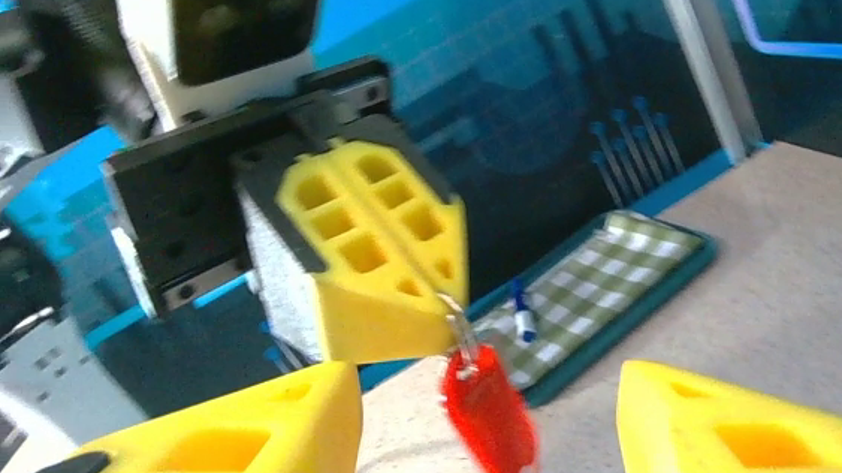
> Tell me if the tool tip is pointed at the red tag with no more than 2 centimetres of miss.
no
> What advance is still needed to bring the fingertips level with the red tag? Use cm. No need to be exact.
4
